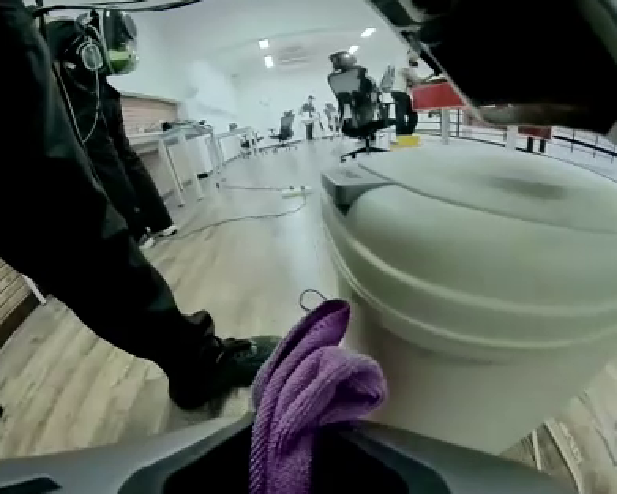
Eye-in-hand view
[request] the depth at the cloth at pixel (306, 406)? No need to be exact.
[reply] 8 cm
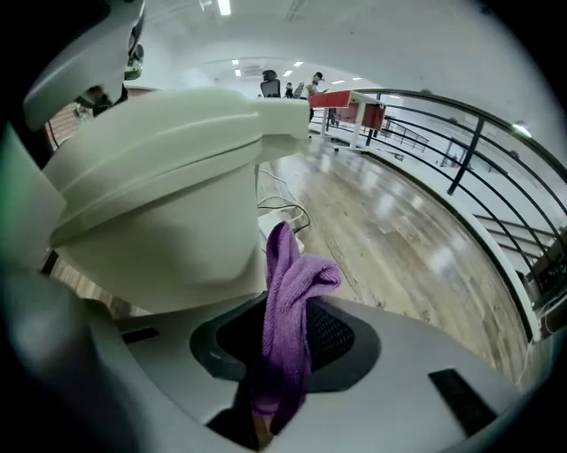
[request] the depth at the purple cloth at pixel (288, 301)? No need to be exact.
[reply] 8 cm
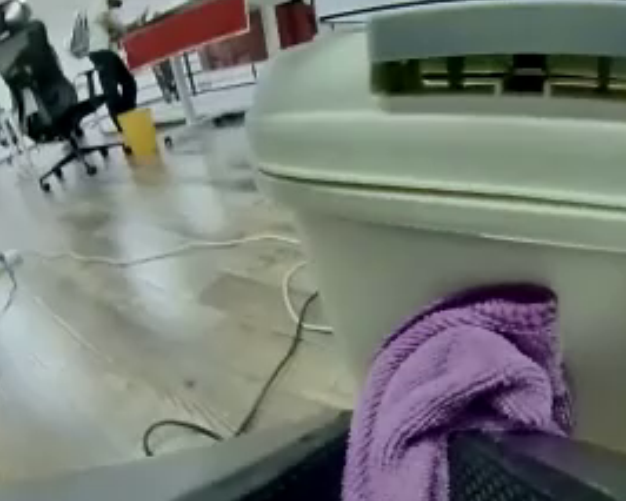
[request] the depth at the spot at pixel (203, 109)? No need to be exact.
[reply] 300 cm
